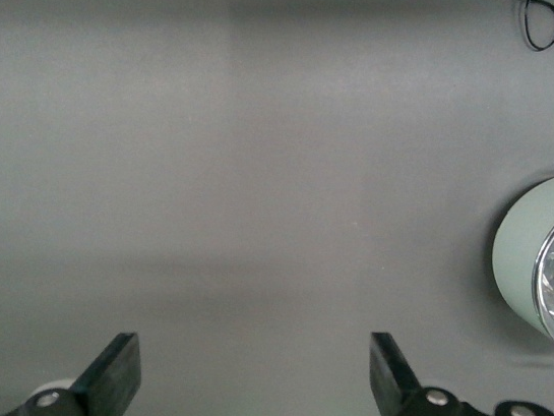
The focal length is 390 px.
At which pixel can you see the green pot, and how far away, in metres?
(525, 257), 0.515 metres

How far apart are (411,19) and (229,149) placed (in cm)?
32.9

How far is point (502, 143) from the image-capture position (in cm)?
59.0

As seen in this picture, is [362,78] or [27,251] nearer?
[362,78]

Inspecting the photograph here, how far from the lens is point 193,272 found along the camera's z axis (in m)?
0.652

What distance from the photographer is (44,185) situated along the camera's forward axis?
0.643m

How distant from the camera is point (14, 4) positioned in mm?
601

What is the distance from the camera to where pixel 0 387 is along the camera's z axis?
2.335ft

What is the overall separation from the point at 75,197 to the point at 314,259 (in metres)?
0.406

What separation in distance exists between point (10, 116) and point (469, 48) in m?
0.720

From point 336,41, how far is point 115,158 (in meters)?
0.390

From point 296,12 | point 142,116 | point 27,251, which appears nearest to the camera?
point 296,12

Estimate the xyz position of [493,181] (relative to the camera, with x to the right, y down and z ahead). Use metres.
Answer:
(0.330, -0.040, 0.599)

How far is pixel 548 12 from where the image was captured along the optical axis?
21.96 inches

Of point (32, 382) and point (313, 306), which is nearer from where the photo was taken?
point (313, 306)

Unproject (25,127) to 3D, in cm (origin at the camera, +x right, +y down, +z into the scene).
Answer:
(-40.8, -13.1, 63.0)

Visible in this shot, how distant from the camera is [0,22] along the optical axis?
0.606m

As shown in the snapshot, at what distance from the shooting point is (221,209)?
0.632 metres
